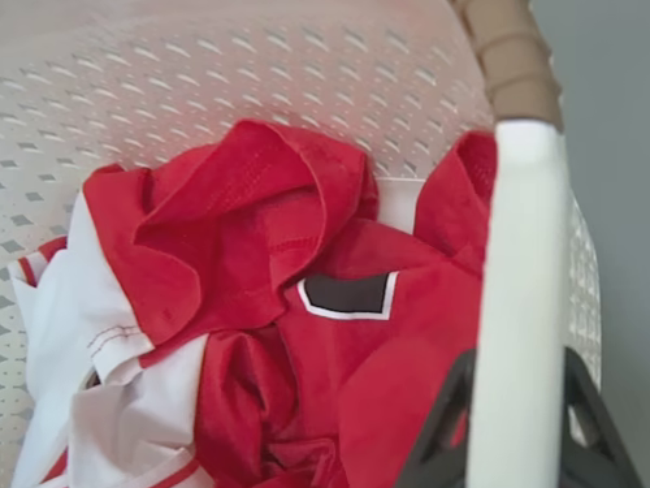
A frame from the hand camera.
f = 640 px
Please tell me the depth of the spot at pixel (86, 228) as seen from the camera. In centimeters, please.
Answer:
approx. 25.1 cm
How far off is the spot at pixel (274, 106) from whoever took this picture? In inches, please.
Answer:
approx. 8.5 in
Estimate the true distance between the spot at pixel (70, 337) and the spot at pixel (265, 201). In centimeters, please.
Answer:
approx. 8.3 cm
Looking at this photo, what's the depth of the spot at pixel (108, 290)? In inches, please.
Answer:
approx. 9.5 in
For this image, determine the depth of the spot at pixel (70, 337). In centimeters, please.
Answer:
approx. 24.5 cm
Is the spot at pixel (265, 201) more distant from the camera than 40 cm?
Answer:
no
